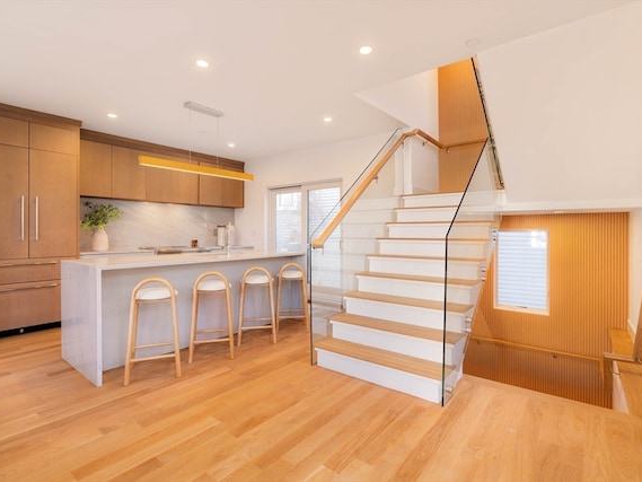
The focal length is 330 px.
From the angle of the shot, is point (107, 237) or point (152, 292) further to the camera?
point (107, 237)

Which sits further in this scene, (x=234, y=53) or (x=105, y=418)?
(x=234, y=53)

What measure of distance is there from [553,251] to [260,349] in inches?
177

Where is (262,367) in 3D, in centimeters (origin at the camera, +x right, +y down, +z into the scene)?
(-54, 115, 301)

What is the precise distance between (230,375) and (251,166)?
15.9ft

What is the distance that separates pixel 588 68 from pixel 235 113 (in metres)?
3.54

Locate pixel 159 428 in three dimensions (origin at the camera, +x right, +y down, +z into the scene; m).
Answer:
(-1.01, 1.17, 2.06)

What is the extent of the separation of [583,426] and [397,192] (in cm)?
325

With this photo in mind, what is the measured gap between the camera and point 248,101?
3.82 metres

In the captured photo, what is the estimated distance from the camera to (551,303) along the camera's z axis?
5054 millimetres

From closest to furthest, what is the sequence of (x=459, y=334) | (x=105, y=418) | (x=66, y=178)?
(x=105, y=418)
(x=459, y=334)
(x=66, y=178)

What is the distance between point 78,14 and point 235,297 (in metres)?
2.89

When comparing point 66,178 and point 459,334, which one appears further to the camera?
point 66,178

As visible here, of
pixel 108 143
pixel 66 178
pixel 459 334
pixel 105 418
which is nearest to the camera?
pixel 105 418

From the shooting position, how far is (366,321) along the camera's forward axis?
3.21 meters

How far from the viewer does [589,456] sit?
1.84m

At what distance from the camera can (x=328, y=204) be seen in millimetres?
5777

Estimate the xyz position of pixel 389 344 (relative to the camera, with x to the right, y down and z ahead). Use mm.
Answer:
(605, 918, 2948)

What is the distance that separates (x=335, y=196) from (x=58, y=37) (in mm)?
3968

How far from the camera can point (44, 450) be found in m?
1.83

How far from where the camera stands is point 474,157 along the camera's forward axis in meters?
5.45

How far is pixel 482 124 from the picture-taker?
17.8ft

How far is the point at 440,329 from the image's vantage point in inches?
117
